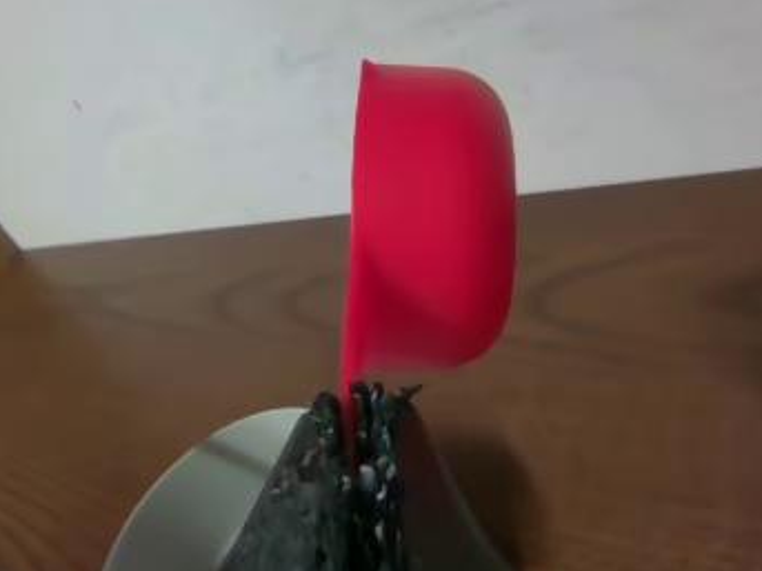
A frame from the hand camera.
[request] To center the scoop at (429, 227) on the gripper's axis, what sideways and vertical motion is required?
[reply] right 1 cm, up 3 cm
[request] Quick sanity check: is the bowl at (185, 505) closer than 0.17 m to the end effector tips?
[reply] no
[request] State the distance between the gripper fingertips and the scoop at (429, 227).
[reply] 3 cm
